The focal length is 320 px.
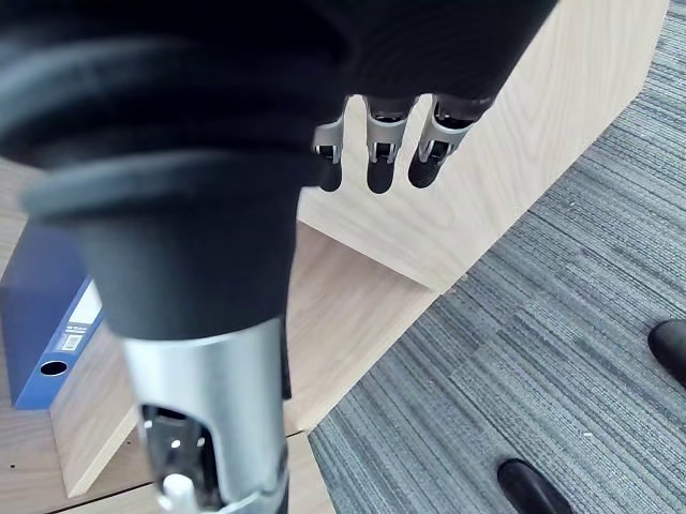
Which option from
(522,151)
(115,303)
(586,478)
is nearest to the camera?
(115,303)

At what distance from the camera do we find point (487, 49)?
0.210ft

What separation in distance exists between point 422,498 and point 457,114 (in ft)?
2.18

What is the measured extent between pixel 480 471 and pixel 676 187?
53.6 centimetres

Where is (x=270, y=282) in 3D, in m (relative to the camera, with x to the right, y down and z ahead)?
(-0.012, 0.002, 0.063)

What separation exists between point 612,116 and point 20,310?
0.84 meters

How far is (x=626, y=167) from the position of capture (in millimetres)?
503

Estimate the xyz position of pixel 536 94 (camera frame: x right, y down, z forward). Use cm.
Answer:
(19.5, -16.9, 30.6)

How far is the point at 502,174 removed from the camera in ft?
1.25

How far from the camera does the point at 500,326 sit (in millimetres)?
563

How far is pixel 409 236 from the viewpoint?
35.5 centimetres

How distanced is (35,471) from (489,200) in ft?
1.99

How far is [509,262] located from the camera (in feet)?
1.88

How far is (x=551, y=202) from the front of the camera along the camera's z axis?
0.55 m

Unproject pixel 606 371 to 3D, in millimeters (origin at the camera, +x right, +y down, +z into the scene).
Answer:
(408, 150, 475)

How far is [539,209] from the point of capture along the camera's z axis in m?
0.56

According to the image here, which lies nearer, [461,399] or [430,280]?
[430,280]

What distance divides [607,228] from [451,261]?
0.848 ft

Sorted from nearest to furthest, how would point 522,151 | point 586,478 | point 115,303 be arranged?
point 115,303, point 522,151, point 586,478

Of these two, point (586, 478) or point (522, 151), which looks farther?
point (586, 478)

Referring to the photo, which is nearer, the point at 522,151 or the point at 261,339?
the point at 261,339

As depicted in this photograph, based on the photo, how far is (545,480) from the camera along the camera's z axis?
19.14 inches

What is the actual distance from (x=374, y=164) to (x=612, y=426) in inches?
22.15
